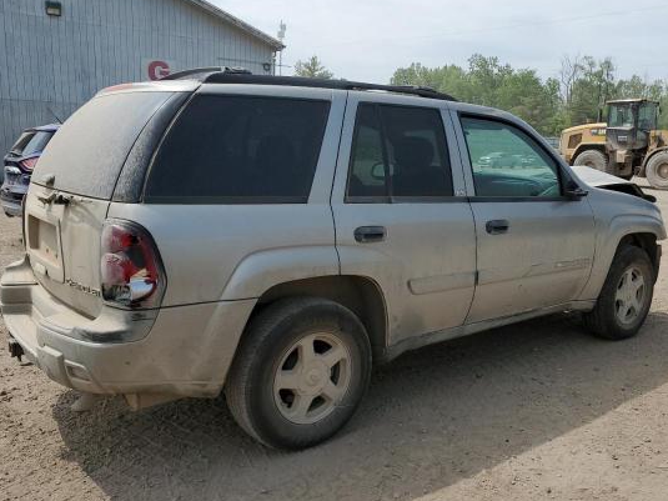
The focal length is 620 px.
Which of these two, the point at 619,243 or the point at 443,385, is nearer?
the point at 443,385

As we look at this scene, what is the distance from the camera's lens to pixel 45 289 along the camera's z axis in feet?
11.1

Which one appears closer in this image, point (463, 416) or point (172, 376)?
point (172, 376)

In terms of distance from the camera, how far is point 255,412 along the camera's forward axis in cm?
303

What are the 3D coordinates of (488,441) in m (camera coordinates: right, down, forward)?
(0.84, 1.04, 3.36)

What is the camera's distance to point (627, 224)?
15.8 feet

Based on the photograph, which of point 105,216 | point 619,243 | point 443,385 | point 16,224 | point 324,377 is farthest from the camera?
point 16,224

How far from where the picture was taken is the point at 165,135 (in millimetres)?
2846

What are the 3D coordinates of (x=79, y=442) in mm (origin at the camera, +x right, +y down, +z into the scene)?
(-1350, 1020, 3336)

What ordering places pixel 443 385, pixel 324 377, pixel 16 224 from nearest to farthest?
pixel 324 377, pixel 443 385, pixel 16 224

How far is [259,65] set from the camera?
18.8 meters

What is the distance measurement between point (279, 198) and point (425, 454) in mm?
1522

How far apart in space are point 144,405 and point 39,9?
55.1 ft

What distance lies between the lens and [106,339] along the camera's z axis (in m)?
2.70

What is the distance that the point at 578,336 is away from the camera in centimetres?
516

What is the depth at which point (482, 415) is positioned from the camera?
3670 millimetres

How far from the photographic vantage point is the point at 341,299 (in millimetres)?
3485

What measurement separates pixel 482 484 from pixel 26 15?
17.7m

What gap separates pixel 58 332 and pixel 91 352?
0.28 meters

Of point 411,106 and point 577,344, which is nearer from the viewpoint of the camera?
point 411,106

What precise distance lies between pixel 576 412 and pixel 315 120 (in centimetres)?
232

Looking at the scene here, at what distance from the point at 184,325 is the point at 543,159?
9.64 feet

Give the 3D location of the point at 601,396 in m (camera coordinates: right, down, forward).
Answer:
(1.71, 0.94, 3.93)
